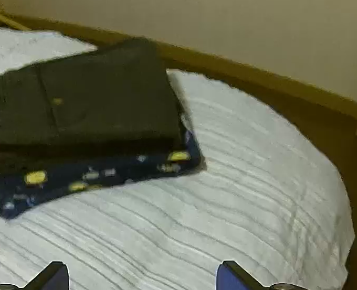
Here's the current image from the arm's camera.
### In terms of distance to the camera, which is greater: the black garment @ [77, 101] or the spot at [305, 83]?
spot at [305, 83]

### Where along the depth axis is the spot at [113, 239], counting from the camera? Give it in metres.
0.481

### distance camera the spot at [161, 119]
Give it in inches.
21.4

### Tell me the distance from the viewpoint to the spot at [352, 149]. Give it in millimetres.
1428

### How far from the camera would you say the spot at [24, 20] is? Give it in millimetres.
2206

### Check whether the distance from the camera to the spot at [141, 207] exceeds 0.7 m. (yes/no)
no

